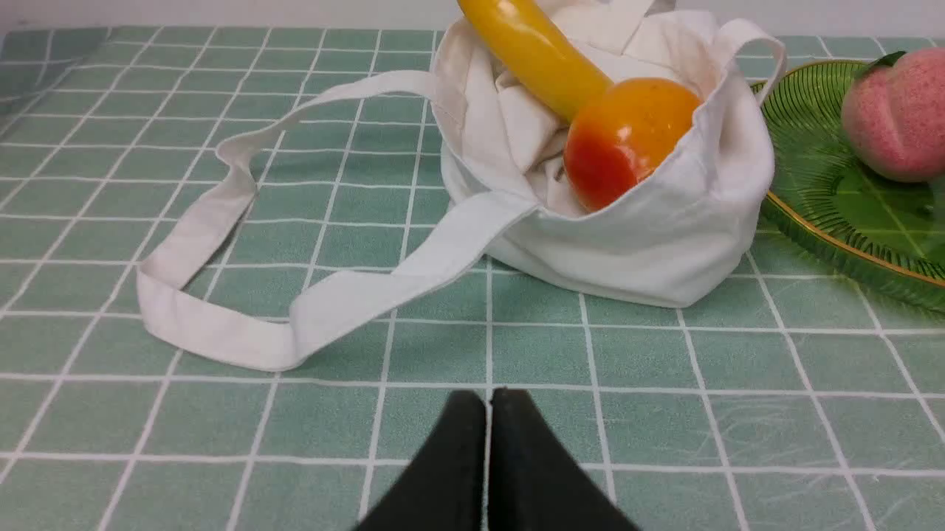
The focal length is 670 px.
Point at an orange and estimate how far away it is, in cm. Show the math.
Location: (631, 124)
Edges: (567, 175), (688, 89)
Size in pixels = sqrt((688 - 567)^2 + (175 - 89)^2) = 148 px
True size: about 7.3 cm
Distance from the camera = focal length * true size / size in pixels = 670 * 7.3 / 148 = 33.0 cm
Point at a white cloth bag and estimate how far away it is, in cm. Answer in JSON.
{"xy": [651, 251], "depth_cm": 29.8}
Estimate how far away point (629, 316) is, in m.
0.33
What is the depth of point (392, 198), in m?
0.40
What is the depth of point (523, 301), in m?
0.33
